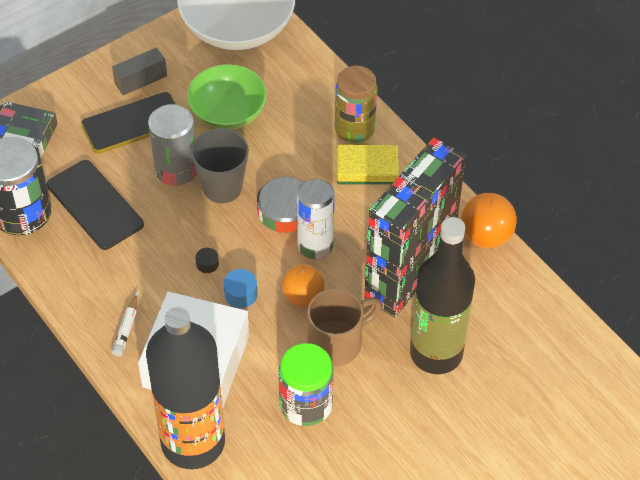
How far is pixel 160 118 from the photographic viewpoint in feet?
7.36

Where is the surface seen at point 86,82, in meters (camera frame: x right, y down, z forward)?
(-0.375, -0.253, 2.445)

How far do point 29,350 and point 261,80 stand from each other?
0.84 metres

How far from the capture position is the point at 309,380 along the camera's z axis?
2005mm

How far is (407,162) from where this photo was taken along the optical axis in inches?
92.74

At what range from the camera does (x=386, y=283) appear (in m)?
2.14

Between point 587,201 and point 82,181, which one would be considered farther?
point 587,201

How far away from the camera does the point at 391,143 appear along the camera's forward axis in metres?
2.38

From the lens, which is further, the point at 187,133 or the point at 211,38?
the point at 211,38

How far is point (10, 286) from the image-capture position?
9.813 ft

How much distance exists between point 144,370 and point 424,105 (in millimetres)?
1373

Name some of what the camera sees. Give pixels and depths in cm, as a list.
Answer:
- jar (355,104): 229.5 cm
- cap (207,260): 222.3 cm

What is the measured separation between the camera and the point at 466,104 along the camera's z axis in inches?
129.35

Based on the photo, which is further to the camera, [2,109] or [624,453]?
[2,109]

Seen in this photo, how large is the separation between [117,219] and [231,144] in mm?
204

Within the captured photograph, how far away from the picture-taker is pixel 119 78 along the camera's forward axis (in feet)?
7.88

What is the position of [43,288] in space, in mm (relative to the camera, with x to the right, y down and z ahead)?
(-402, 71, 2216)

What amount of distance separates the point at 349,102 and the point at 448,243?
0.45m
